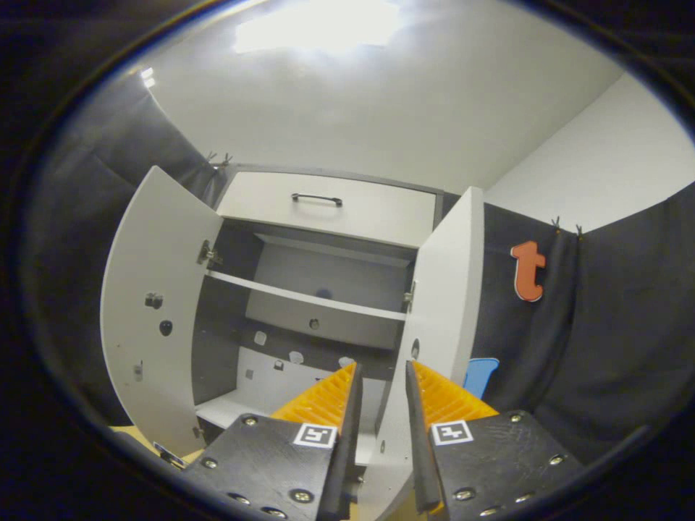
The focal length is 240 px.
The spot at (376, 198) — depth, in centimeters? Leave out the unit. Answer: 49.6
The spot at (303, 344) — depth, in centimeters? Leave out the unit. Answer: 70.4
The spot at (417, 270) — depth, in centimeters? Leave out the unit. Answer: 43.4
